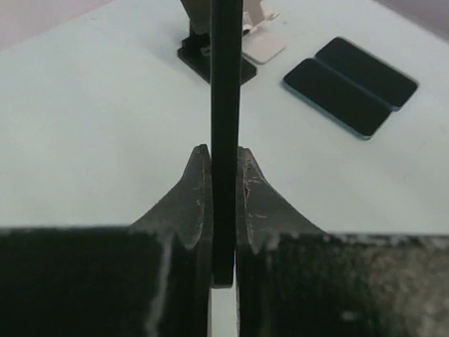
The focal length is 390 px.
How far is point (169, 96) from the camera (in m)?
0.556
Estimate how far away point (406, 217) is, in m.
0.442
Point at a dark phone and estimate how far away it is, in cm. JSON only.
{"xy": [357, 110], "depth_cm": 53.5}
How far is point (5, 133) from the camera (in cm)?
51.0
